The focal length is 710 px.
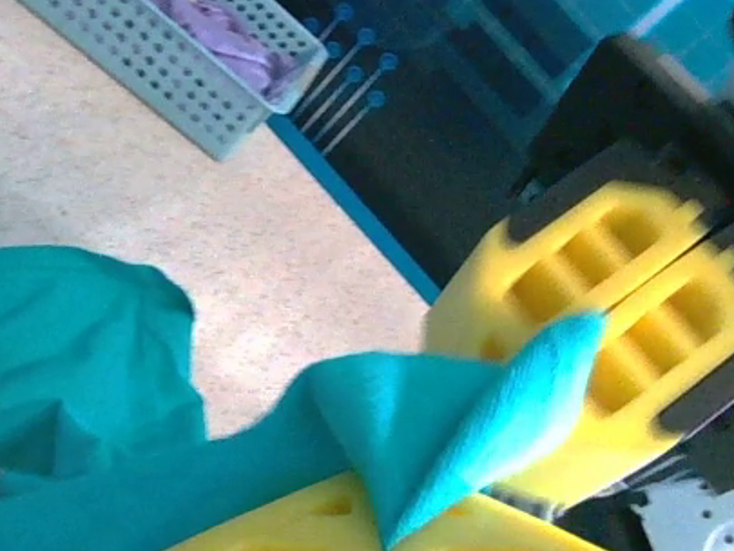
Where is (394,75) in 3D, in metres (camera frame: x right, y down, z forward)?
(0.029, -0.217, 0.757)

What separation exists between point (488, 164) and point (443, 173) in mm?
52

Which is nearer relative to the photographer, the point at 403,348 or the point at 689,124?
the point at 689,124

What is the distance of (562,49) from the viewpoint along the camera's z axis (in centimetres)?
68.4

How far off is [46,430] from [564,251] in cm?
29.8

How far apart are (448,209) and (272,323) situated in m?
0.293

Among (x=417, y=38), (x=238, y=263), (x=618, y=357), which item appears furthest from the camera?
(x=417, y=38)

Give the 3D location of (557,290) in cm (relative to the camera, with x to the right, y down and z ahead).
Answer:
(3.6, 0.3, 13.1)

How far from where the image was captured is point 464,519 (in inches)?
3.00

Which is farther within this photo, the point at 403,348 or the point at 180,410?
the point at 403,348

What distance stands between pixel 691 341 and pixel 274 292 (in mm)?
488

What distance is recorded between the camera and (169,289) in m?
0.486

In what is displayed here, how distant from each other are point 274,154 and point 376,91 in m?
0.137

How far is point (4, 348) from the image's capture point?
394 millimetres

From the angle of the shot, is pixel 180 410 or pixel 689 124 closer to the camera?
pixel 689 124

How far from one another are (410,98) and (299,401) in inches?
27.43

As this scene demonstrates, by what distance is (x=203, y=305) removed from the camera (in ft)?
1.742

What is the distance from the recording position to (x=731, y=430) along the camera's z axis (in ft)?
0.546

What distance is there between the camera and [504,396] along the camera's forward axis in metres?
0.087

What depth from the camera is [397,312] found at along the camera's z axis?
2.320ft

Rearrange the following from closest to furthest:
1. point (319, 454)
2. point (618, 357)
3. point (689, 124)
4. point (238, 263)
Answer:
point (319, 454) < point (618, 357) < point (689, 124) < point (238, 263)

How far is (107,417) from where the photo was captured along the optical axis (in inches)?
16.11

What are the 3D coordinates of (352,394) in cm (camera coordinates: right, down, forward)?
(-0.2, 1.5, 8.9)
